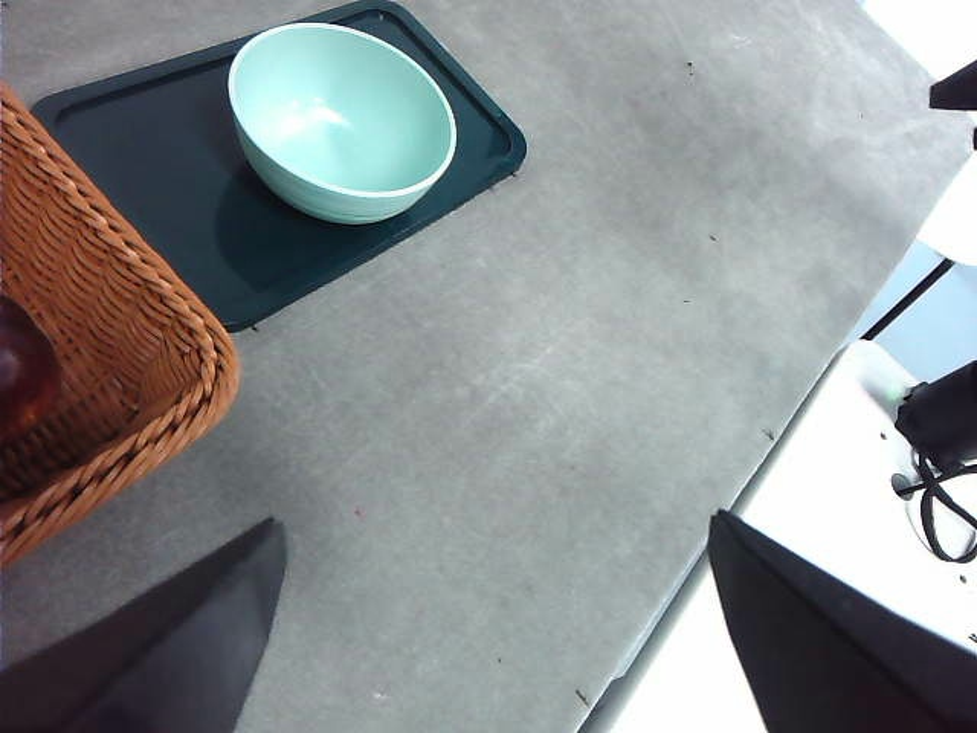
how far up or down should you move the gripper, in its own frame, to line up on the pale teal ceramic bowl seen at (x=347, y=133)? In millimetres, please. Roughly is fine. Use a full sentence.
For the arm to point straight at the pale teal ceramic bowl seen at (x=347, y=133), its up/down shift in the gripper's own frame is 56 mm up.

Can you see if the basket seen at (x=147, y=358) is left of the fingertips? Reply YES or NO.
YES.

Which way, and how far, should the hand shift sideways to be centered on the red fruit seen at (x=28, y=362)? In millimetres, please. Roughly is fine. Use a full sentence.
The side-to-side move that centers the gripper on the red fruit seen at (x=28, y=362) is 175 mm to the left.

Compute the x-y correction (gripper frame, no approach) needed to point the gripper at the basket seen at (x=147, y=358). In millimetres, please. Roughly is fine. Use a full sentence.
The alignment correction needed for the basket seen at (x=147, y=358) in the end effector's frame is 152 mm to the left and 30 mm down.

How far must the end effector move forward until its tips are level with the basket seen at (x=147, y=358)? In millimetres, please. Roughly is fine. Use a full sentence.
The fingertips would draw level with the basket seen at (x=147, y=358) after a forward move of 176 mm.

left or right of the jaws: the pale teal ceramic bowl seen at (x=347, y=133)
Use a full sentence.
Relative to the end effector, the pale teal ceramic bowl seen at (x=347, y=133) falls on the left.

